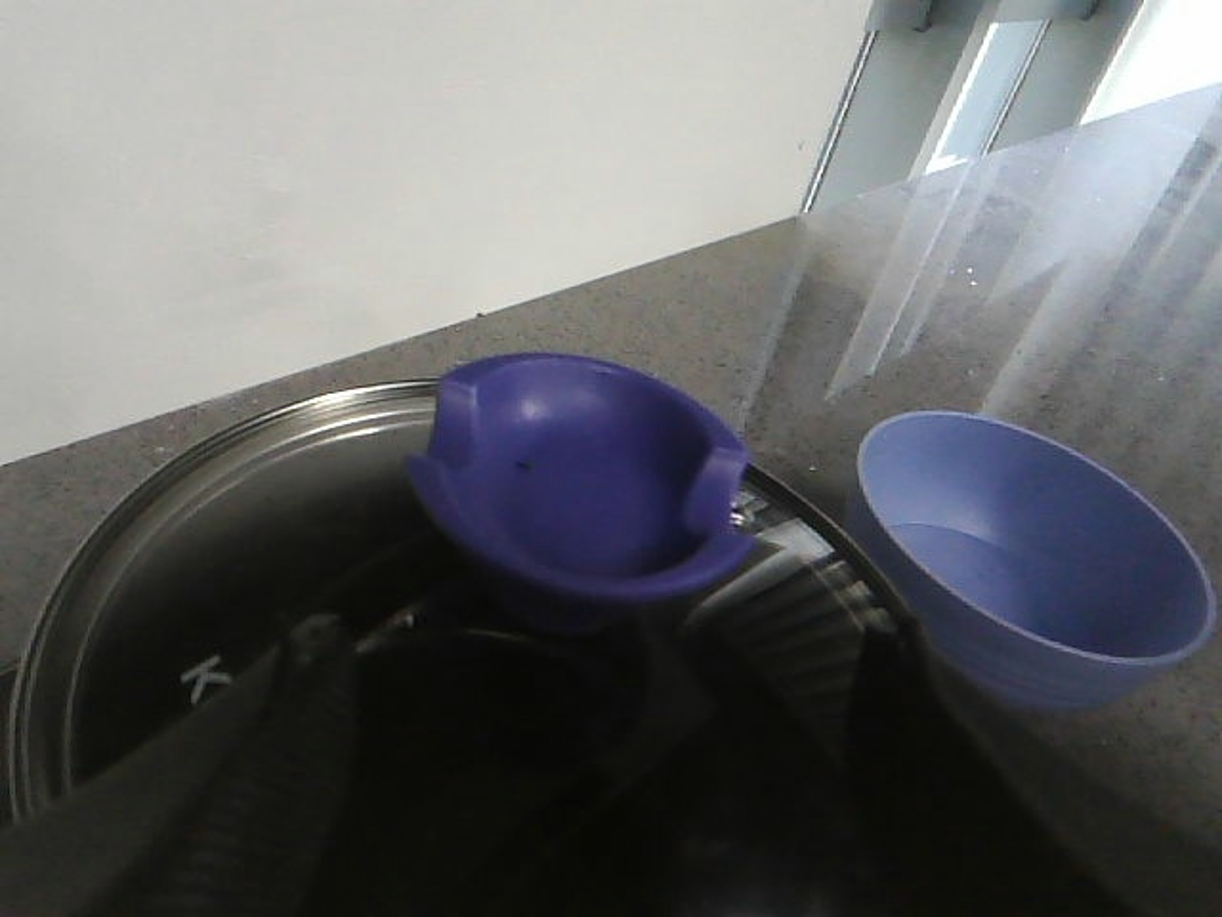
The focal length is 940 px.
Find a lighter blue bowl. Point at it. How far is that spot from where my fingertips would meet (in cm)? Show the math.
Where the fingertips would meet: pixel (608, 688), depth ~ 11.6 cm
Lighter blue bowl: pixel (1054, 587), depth ~ 43.8 cm
Forward = object depth - fingertip depth = 43.8 - 11.6 = 32.2 cm
Right of the fingertips ~ 20.5 cm
Down from the fingertips ~ 4.4 cm
Total distance = sqrt(forward**2 + right**2 + down**2) = sqrt(32.2**2 + 20.5**2 + 4.4**2) = 38.4 cm
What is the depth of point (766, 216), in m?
0.76
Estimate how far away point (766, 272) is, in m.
0.68
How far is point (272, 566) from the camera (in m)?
0.19
